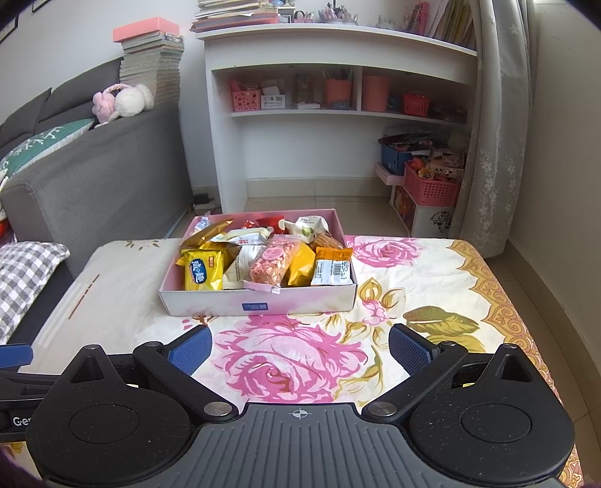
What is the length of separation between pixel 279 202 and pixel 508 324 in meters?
1.115

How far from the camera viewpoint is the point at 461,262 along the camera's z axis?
1.422 feet

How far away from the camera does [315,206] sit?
1.260 meters

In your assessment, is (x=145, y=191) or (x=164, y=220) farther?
(x=164, y=220)

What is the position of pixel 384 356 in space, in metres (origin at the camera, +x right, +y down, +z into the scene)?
(0.095, 0.111, 0.298)

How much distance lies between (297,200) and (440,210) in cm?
65.4

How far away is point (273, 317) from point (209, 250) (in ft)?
0.400

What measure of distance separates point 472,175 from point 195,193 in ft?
3.798

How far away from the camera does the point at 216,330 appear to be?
33.4 centimetres

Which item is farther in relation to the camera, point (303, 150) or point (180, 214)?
point (303, 150)

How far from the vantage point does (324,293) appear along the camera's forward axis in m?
0.332

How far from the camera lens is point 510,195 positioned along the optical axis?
731 millimetres

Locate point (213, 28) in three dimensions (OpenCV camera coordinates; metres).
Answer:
(-0.227, -0.595, 0.512)

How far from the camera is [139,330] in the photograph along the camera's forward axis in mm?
327

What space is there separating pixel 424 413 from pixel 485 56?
909mm

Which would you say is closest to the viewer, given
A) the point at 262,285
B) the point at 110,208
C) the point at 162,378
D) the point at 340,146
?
the point at 162,378

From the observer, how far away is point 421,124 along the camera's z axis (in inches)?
40.55

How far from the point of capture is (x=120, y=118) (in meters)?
0.648

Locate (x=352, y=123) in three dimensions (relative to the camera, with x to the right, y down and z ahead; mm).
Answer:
(229, -601, 1123)

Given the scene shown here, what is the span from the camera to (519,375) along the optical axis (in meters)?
0.062

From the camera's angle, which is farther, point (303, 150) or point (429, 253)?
point (303, 150)

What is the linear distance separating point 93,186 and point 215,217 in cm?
38.7

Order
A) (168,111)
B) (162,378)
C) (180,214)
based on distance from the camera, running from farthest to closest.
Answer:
(180,214), (168,111), (162,378)
